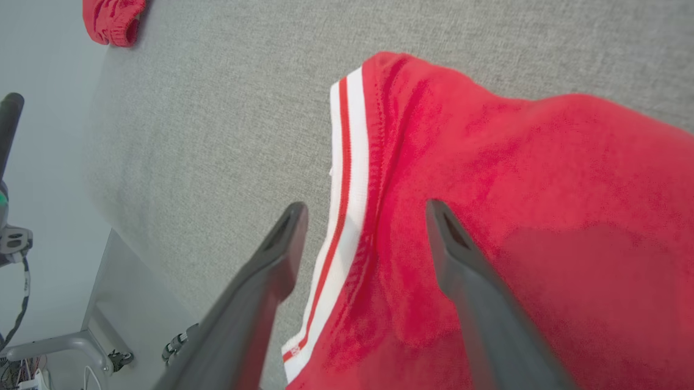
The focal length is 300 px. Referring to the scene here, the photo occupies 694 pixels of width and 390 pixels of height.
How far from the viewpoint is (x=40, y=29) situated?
2.120ft

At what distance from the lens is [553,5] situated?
0.392 feet

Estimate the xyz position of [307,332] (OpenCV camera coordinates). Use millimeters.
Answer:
(-18, 65, 143)

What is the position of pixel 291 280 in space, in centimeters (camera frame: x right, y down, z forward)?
(-1.6, 2.4, 8.7)

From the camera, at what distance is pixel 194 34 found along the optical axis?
26.4 centimetres

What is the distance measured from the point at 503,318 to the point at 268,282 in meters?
0.06

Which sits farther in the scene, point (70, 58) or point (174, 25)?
point (70, 58)

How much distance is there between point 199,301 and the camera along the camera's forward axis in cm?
24.1

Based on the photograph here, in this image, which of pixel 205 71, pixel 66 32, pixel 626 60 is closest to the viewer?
pixel 626 60

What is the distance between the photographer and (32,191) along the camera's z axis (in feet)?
2.49

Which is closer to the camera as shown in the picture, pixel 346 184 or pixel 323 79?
pixel 346 184

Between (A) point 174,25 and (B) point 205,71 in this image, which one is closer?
(B) point 205,71

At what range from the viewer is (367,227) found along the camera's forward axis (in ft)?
0.41

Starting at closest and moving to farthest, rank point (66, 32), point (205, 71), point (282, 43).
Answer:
point (282, 43)
point (205, 71)
point (66, 32)

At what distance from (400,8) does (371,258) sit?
0.430ft

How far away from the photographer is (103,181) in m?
0.35

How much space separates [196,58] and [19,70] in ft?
2.43

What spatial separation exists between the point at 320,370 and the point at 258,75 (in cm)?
18.5

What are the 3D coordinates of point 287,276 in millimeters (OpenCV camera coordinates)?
(-16, 22, 84)

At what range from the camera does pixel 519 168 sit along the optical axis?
0.10 meters

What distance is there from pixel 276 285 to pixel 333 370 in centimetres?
7.7

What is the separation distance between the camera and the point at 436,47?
14.4 centimetres

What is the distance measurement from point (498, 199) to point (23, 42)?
995mm
